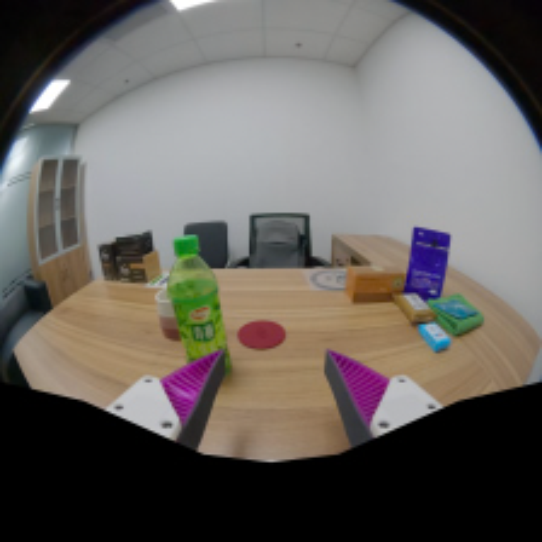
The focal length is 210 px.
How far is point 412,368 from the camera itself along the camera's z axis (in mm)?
255

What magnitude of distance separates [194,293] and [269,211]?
1.536 metres

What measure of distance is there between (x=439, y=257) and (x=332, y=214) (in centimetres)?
132.9

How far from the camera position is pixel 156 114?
1.378 m

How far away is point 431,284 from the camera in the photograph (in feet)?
1.447

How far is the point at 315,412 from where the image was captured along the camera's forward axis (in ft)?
0.704

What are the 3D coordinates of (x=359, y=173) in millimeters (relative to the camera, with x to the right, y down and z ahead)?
(744, -829, 1565)

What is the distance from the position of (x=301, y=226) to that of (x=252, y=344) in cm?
118.2

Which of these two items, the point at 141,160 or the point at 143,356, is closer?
the point at 143,356

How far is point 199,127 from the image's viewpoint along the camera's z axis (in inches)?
57.11

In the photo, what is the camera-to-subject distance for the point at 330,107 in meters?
1.383

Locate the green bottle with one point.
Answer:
(194, 303)

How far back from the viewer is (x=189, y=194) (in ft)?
5.393

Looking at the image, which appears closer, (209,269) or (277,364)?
(209,269)

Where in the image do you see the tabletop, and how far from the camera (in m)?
[279, 412], 0.218 m

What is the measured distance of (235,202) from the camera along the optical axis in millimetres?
1661

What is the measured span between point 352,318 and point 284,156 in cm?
151.8

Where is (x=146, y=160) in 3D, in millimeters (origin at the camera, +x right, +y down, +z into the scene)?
(-1195, -1033, 1535)
